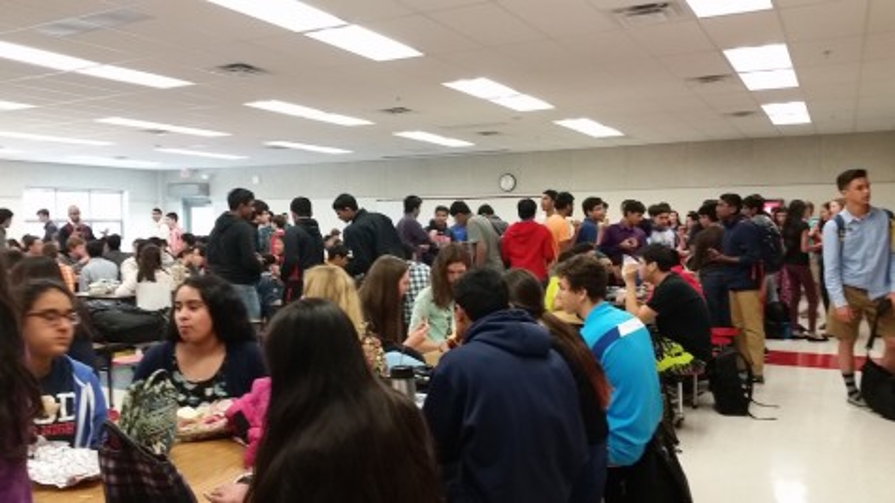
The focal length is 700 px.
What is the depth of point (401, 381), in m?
2.229
